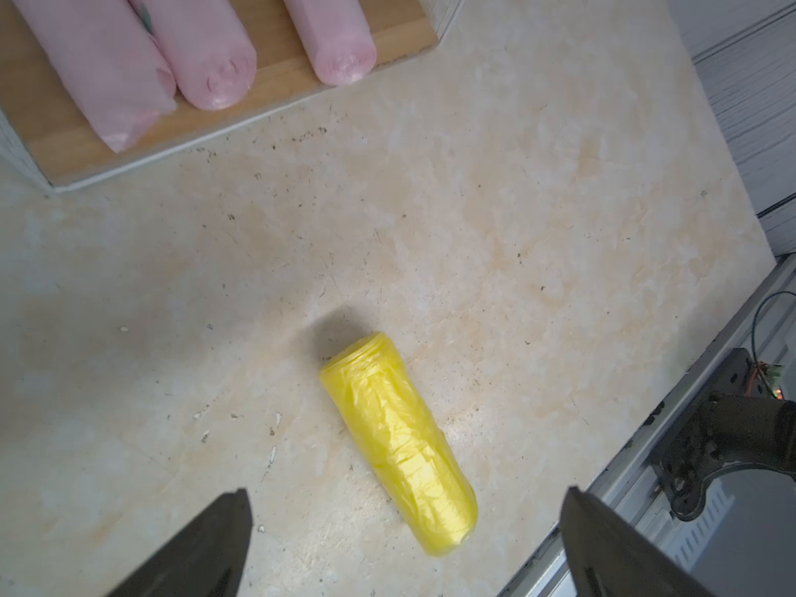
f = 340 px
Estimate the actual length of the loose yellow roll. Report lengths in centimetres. 15.6 centimetres.
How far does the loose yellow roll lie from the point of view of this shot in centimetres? 24.7 centimetres.
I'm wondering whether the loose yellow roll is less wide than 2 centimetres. No.
